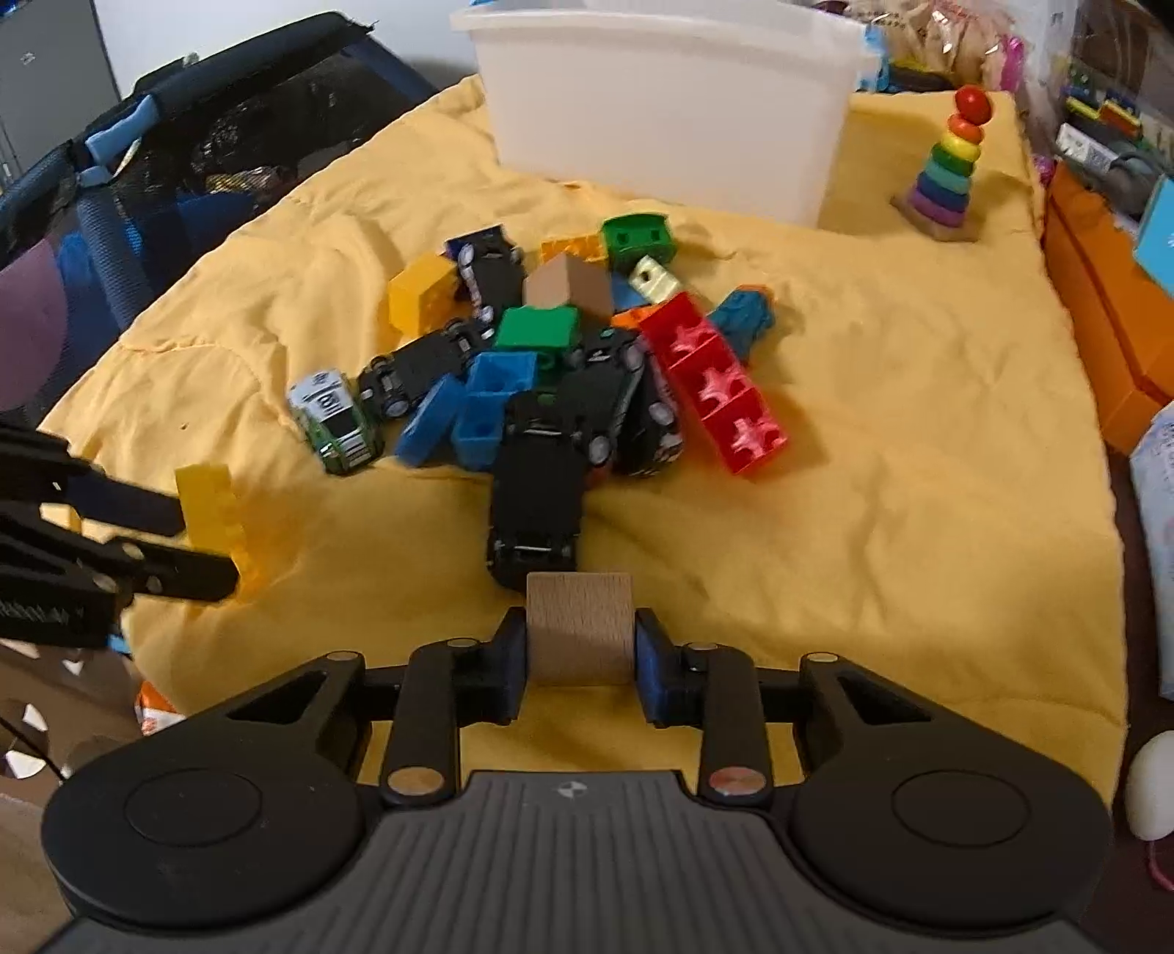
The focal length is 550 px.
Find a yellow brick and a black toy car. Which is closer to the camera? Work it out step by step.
Yellow brick: pixel (422, 293), depth ≈ 23.5 cm
Black toy car: pixel (540, 468), depth ≈ 17.2 cm
Depths: 17.2 < 23.5
Closer to the camera: black toy car
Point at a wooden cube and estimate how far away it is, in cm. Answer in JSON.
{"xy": [569, 279], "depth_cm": 22.1}
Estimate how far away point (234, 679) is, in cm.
15.5
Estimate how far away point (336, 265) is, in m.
0.292
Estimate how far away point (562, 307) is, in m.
0.218
